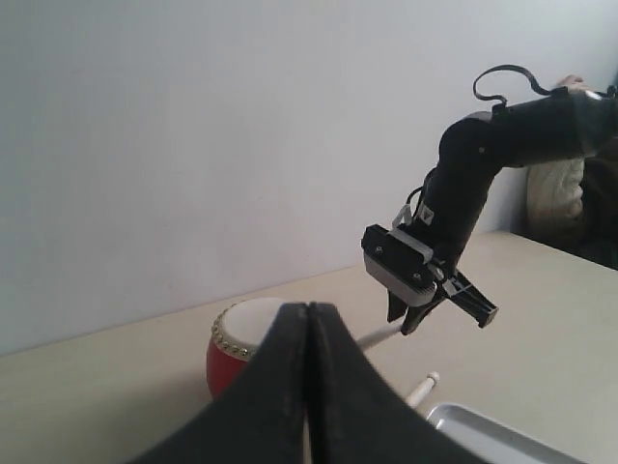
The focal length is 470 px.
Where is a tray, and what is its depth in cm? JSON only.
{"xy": [494, 442], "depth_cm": 48.8}
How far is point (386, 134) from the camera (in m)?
0.83
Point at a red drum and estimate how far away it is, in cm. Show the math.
Location: (241, 328)
Endpoints: (207, 383), (257, 299)
Size in pixels = √((257 − 207)² + (383 − 299)²) = 98 px
True size ≈ 10.6 cm
Depth = focal length × true size / size in pixels = 470 × 10.6 / 98 = 50.8 cm
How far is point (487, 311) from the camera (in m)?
0.46
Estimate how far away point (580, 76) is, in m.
1.05
